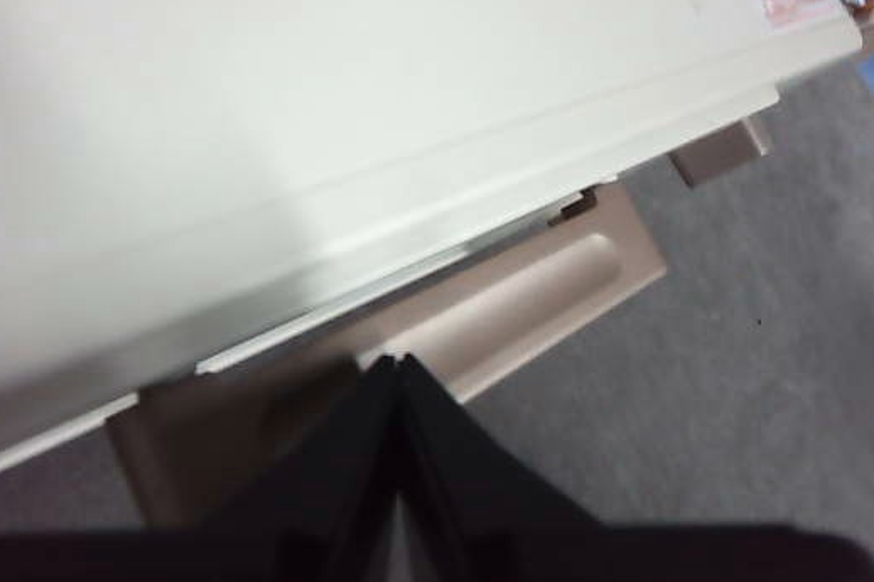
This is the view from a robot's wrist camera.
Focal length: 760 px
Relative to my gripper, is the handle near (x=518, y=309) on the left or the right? The handle near (x=518, y=309)? right.
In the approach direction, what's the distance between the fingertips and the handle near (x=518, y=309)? That'd be 2.8 centimeters.
